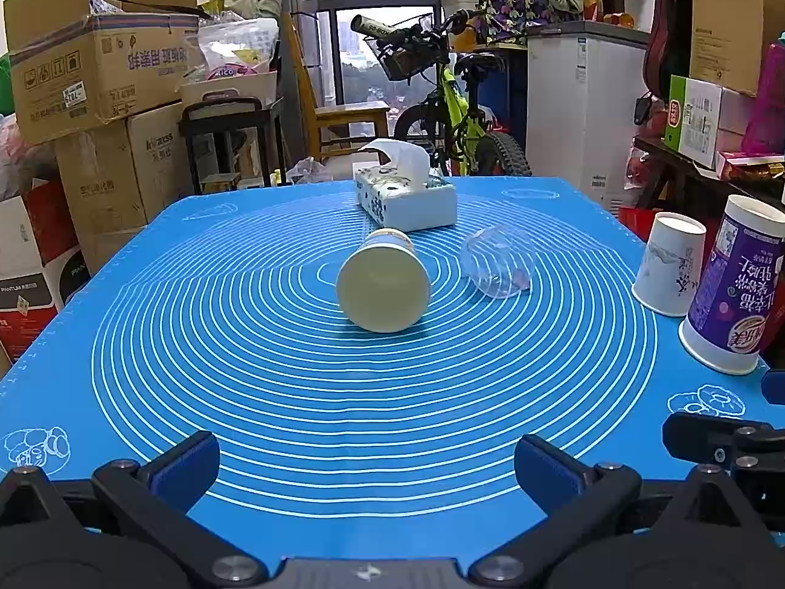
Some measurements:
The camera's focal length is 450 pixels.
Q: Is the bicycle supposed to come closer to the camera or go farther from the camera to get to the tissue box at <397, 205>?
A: closer
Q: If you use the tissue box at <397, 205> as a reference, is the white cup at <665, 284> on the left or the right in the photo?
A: right
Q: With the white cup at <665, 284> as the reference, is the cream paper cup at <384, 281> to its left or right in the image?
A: left
